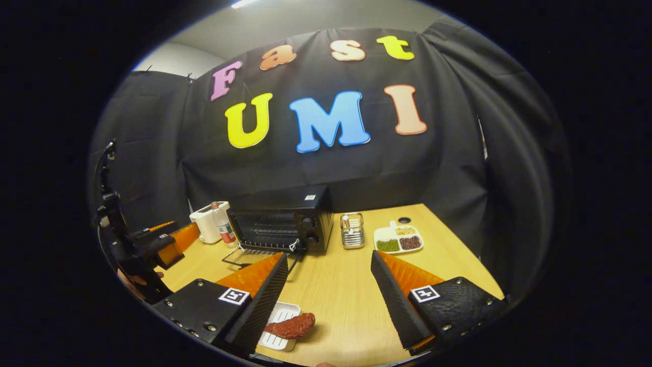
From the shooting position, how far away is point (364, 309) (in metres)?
0.24

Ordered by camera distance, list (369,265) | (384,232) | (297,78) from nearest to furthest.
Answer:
(369,265)
(384,232)
(297,78)

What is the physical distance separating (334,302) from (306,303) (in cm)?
6.3

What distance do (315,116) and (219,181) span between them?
0.70m

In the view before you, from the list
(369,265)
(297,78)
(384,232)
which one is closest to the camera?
(369,265)

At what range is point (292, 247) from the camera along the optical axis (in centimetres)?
44.9

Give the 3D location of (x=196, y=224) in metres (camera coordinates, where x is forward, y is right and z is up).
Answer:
(0.558, -0.603, -0.193)

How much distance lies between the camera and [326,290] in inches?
12.67

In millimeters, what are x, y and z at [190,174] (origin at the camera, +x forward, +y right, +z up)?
(855, -976, 100)

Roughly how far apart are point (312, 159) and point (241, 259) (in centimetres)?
57.9

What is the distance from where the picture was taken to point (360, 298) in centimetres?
27.6

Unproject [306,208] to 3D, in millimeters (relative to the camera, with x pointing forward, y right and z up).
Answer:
(441, -59, -66)

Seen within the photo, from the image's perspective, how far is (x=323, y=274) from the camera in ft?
1.26

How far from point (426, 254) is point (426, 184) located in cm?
44.4

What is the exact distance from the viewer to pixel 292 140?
0.76m

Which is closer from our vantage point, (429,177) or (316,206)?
(316,206)

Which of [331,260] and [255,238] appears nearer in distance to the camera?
[331,260]

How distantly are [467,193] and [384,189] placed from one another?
479mm

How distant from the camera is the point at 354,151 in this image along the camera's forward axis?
2.379 ft

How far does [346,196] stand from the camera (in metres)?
0.78

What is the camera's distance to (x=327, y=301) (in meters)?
0.28

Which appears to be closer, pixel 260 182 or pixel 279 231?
pixel 279 231

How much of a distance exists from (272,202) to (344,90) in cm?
66.0
